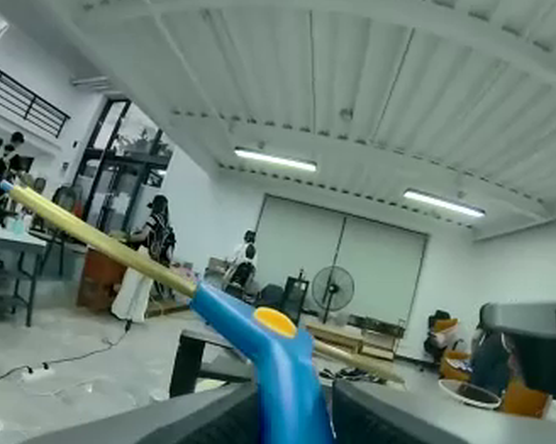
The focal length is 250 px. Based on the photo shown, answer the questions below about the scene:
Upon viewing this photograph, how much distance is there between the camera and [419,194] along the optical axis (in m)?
3.134

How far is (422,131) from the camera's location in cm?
247.3

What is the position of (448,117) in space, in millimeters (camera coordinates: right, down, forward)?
(1612, -1063, 2140)

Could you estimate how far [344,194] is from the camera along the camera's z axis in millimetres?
5078

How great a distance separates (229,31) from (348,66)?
105.4 cm

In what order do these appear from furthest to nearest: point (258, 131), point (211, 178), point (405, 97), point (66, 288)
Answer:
1. point (211, 178)
2. point (258, 131)
3. point (66, 288)
4. point (405, 97)

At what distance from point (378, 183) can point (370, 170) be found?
0.462m

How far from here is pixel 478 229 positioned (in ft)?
14.399

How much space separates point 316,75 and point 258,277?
3725mm

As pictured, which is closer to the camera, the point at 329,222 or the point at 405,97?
the point at 405,97

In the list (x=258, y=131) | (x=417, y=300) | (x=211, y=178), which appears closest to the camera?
(x=258, y=131)

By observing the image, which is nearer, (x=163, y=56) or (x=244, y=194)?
(x=163, y=56)

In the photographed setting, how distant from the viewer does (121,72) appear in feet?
8.150

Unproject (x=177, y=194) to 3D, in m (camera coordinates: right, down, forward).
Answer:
(-2.143, -0.626, 5.349)

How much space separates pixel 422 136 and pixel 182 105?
10.039 feet

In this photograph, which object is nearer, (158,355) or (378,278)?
(158,355)

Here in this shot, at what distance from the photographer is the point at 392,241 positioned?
4.880 metres

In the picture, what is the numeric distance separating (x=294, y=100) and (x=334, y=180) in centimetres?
209.6

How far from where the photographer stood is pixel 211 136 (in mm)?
4088

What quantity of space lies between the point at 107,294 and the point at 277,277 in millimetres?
3010

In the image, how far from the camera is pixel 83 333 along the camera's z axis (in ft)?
6.587

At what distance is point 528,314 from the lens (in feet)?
0.512

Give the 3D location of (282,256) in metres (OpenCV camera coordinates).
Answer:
(0.080, 0.684, 5.021)
